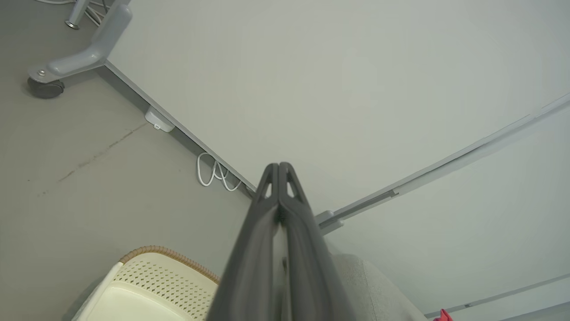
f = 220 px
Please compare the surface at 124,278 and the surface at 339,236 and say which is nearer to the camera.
the surface at 124,278

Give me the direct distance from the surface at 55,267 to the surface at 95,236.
8 centimetres

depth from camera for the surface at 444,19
52 centimetres

